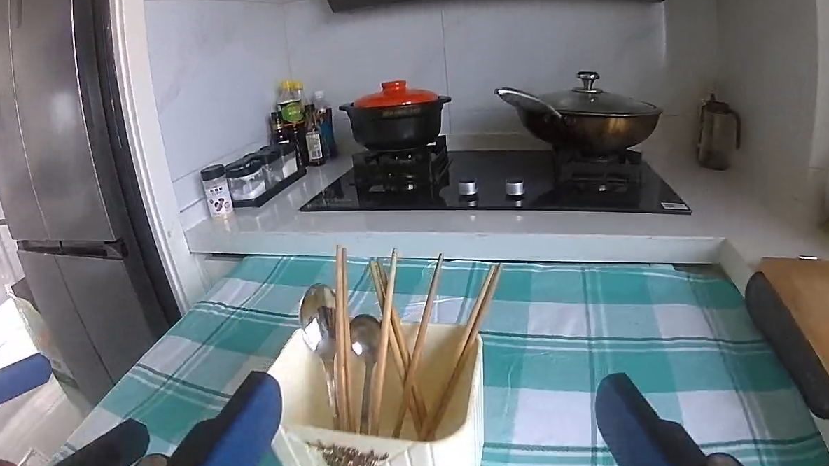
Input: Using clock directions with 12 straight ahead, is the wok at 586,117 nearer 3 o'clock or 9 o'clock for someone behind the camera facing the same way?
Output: 3 o'clock
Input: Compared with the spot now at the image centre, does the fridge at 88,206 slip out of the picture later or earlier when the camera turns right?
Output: Earlier
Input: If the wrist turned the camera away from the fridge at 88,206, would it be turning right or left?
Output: Right
